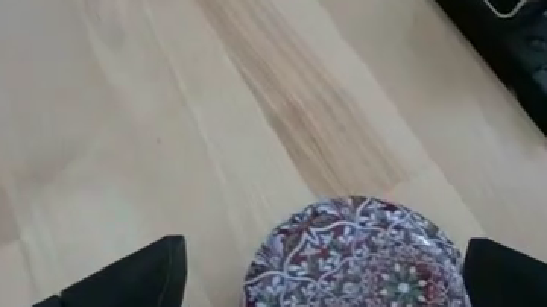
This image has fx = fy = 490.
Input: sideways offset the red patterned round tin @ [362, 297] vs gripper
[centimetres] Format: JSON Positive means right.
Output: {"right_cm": 1.1}
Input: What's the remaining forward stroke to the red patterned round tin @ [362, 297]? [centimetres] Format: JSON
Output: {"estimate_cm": 0.8}
